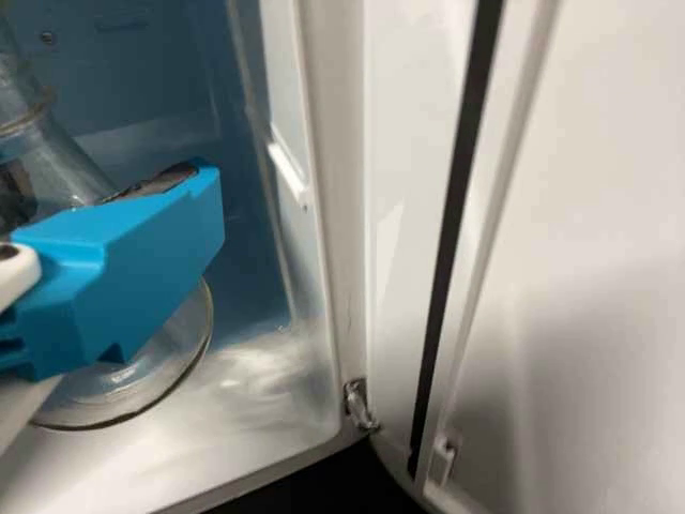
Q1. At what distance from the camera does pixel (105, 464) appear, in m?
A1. Roughly 0.232 m.

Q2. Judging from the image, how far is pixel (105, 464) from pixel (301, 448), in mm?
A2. Around 97 mm, point to point.

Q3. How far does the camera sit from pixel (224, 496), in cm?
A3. Roughly 22.6 cm from the viewpoint.

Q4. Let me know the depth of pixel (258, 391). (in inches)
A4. Around 10.0 in.

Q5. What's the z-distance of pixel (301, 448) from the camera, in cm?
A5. Close to 23.2 cm.

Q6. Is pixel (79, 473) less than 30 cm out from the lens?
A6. Yes

